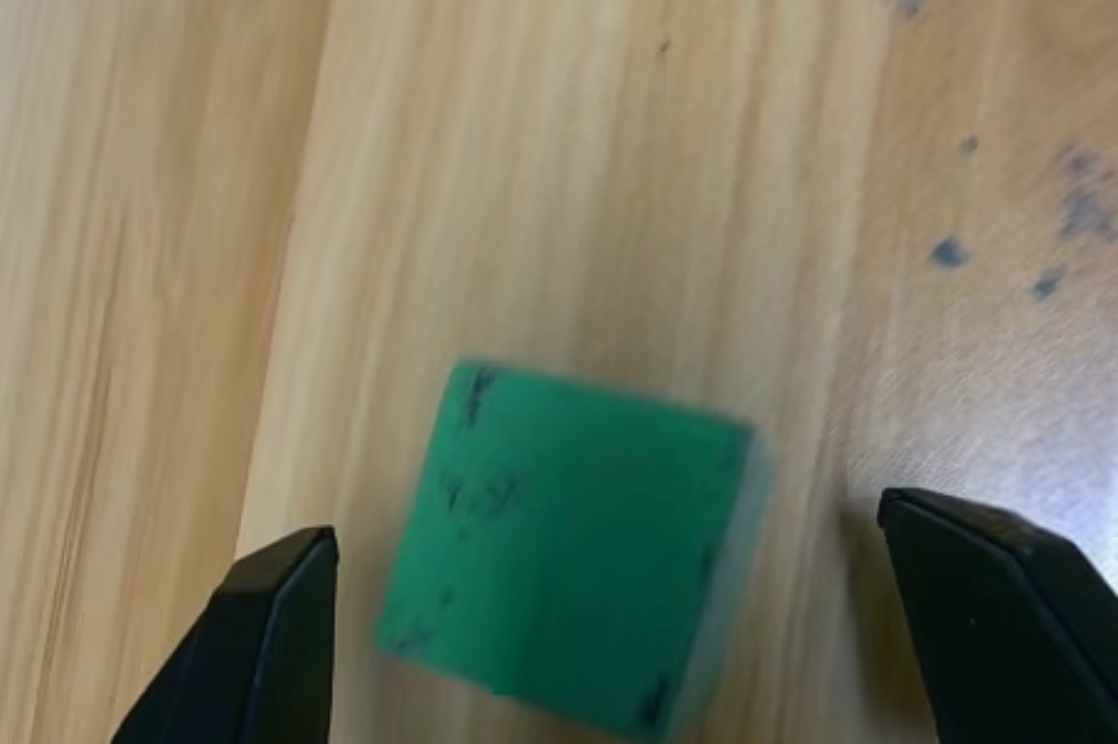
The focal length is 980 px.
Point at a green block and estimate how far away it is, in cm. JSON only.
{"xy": [572, 565], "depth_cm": 12.3}
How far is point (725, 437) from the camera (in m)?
0.12
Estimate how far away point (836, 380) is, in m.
0.15
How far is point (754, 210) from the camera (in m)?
0.16
